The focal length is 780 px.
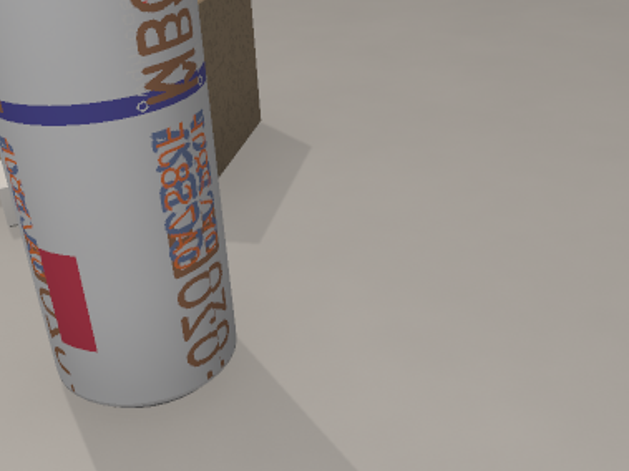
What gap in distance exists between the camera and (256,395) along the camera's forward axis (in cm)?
21.4

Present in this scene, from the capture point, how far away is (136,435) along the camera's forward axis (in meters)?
0.202

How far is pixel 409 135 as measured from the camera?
1.230 feet

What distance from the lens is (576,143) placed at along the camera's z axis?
0.356 m

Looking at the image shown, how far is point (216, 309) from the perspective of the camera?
0.208 m

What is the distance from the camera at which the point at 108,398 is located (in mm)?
205

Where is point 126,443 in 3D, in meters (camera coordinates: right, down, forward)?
(-0.049, 0.054, 0.199)

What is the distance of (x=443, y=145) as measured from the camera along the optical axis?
0.362 m

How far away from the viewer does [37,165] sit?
0.568 ft

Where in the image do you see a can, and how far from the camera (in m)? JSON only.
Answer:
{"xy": [107, 160], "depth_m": 0.171}

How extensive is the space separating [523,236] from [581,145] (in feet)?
0.302

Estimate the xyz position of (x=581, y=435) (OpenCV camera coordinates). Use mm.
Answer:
(67, 50, 196)

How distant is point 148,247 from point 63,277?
0.023 meters
